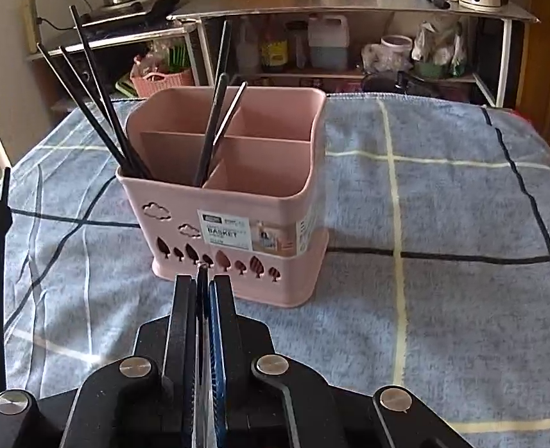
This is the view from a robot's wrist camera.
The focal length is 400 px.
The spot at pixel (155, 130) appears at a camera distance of 316mm.
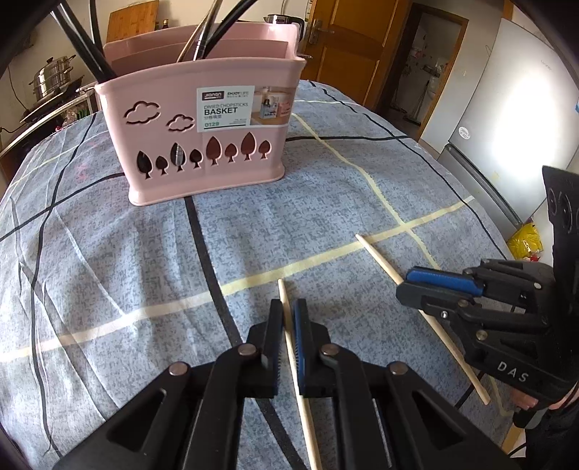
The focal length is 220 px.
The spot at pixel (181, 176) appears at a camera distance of 158mm.
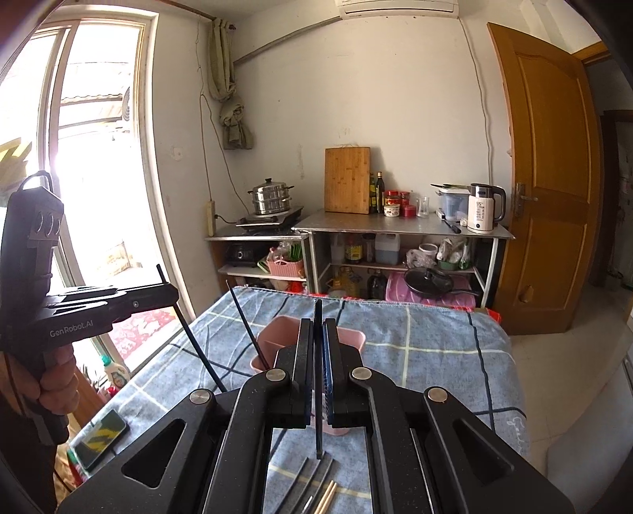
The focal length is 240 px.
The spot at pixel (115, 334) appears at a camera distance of 1563mm.
